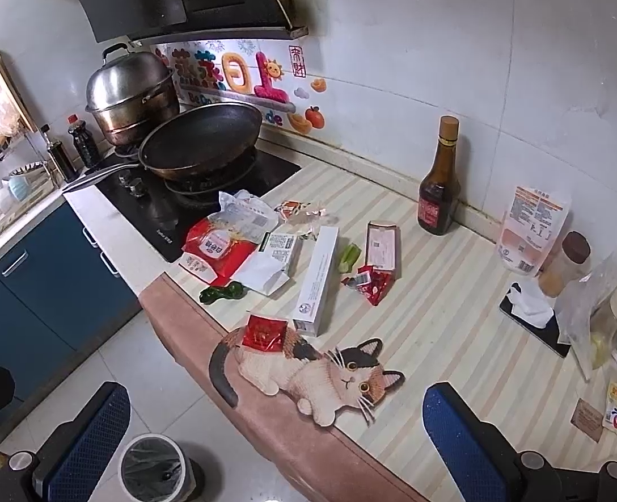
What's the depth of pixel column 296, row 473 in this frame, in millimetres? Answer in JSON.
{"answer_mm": 434}
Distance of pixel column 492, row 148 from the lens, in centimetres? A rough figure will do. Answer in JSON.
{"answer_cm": 55}
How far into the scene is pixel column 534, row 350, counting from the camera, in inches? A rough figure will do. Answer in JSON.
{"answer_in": 19}
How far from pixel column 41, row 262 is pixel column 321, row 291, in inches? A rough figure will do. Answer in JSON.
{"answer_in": 45}
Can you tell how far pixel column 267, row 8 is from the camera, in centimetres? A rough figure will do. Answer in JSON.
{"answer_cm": 56}
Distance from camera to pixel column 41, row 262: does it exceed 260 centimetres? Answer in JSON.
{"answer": false}
